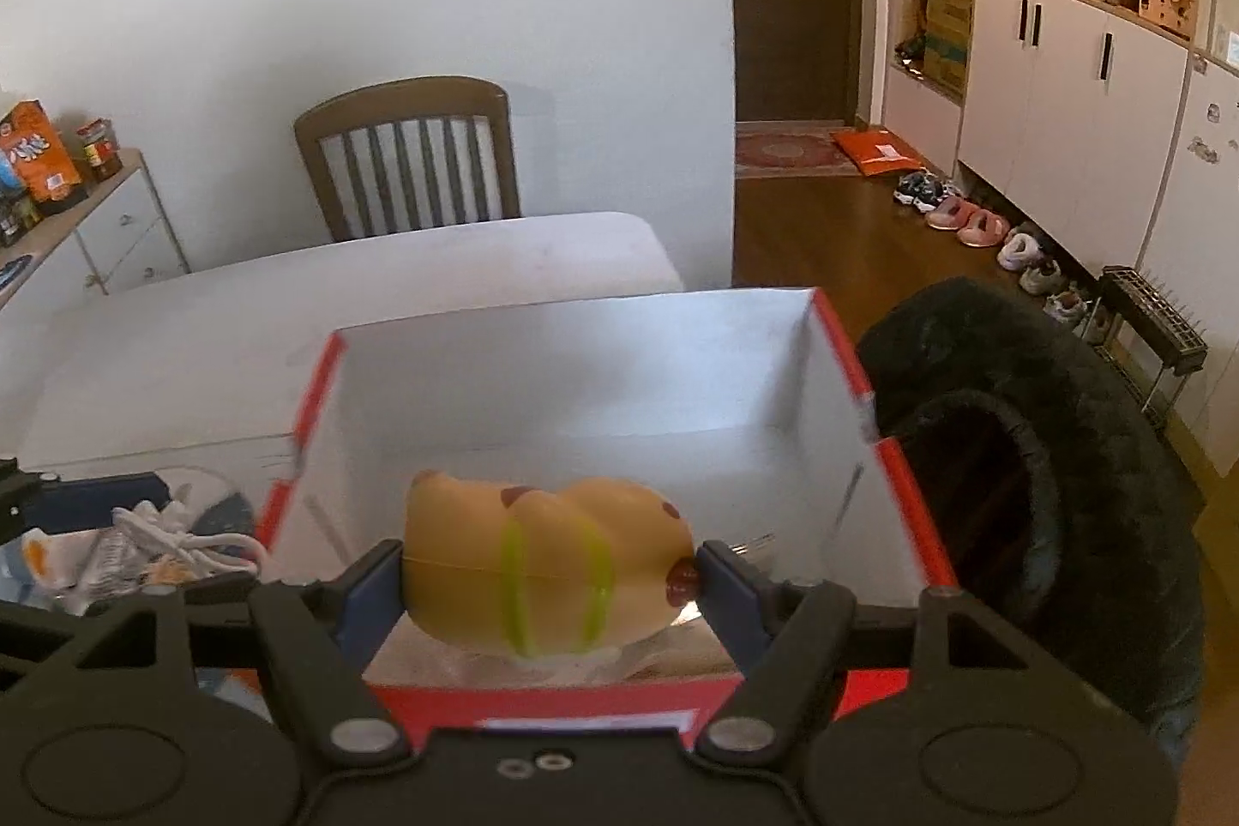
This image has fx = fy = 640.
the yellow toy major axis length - 2.2 inches
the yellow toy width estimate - 1.3 inches
